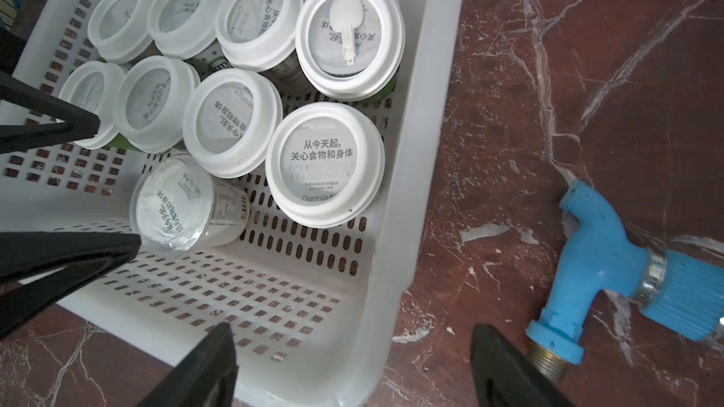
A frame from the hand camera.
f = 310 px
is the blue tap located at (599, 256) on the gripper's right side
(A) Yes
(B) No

A

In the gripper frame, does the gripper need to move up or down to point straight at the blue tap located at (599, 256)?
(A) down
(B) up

A

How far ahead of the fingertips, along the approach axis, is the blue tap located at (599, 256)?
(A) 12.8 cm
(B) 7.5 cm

B

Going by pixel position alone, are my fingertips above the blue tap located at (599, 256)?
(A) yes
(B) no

B

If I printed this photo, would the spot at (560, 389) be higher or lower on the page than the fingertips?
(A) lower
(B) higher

A

